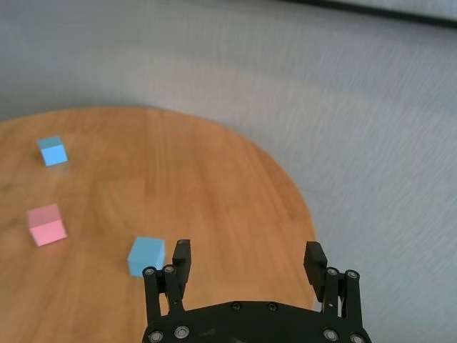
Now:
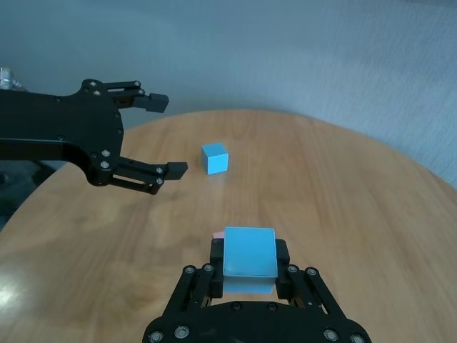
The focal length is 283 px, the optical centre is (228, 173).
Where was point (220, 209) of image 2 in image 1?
[52, 194]
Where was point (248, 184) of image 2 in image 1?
[86, 170]
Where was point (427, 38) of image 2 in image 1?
[228, 35]
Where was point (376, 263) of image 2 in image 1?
[185, 216]
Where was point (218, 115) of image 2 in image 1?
[71, 113]
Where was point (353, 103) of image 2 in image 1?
[191, 92]
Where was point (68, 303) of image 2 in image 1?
out of view
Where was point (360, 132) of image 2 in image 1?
[204, 117]
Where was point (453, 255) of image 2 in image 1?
[248, 201]
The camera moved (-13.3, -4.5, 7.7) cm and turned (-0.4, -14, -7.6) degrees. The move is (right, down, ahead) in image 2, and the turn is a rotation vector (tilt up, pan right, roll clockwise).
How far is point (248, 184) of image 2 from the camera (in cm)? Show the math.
Same point in image 1: (86, 170)
Lens distortion: small
Without the rotation = (86, 170) rotated by (0.4, 14, 7.6) degrees = (166, 156)
Parallax in x = 166 − 248 = -82 px
Pixels from centre = 166 − 228 = -62 px
Depth = (focal length × move right − pixels from centre × move ahead) ÷ parallax = (283 × (-13.3) − (-62) × 7.7) ÷ (-82) = (-3763.9 − (-477.4)) ÷ (-82) = -3286.5 ÷ (-82) = 40.1 cm
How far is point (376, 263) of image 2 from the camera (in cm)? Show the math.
Same point in image 1: (185, 216)
Lens distortion: small
Without the rotation = (185, 216) rotated by (0.4, 14, 7.6) degrees = (249, 212)
Parallax in x = 249 − 376 = -127 px
Pixels from centre = 249 − 228 = 21 px
Depth = (focal length × move right − pixels from centre × move ahead) ÷ parallax = (283 × (-13.3) − 21 × 7.7) ÷ (-127) = (-3763.9 − 161.7) ÷ (-127) = -3925.6 ÷ (-127) = 30.9 cm
